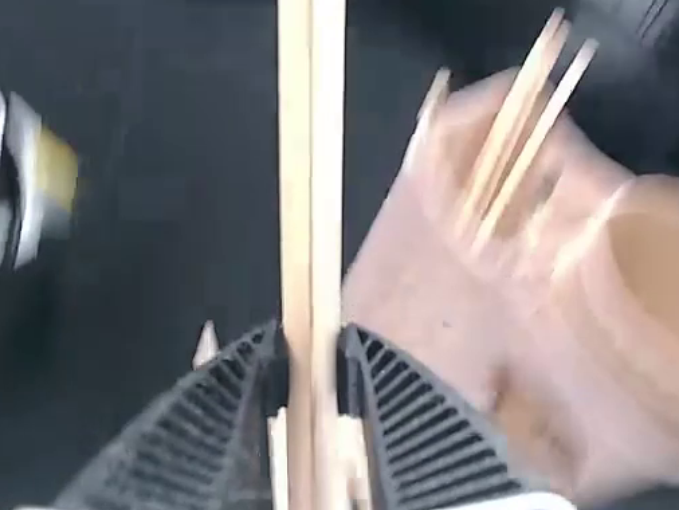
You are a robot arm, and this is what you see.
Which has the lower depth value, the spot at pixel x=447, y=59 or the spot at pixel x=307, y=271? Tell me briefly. The spot at pixel x=307, y=271 sits closer.
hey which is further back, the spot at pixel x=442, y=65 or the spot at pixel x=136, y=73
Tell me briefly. The spot at pixel x=442, y=65 is the more distant one.
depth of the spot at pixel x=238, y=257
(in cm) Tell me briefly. Looks like 36.0cm.
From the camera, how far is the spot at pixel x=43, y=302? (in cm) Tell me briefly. Maybe 31.6cm.
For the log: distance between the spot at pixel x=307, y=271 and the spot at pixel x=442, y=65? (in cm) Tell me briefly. Around 42.6cm, point to point.
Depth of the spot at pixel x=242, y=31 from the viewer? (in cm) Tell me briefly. 45.8cm, roughly.
